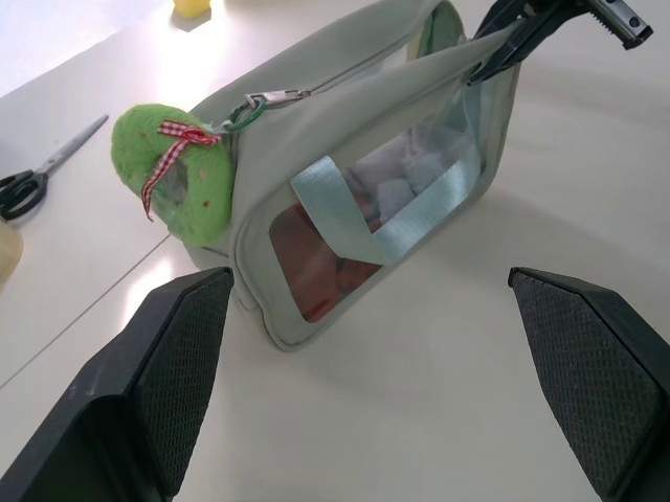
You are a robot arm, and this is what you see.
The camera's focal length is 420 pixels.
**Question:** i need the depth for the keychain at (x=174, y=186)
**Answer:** 8.1 inches.

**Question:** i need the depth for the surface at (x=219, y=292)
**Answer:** 3.6 inches.

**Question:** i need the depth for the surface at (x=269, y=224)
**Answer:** 8.1 inches.

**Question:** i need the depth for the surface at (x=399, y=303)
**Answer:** 11.8 inches.

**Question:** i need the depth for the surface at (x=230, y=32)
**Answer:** 23.5 inches.

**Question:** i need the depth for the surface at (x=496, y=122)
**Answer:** 11.4 inches.

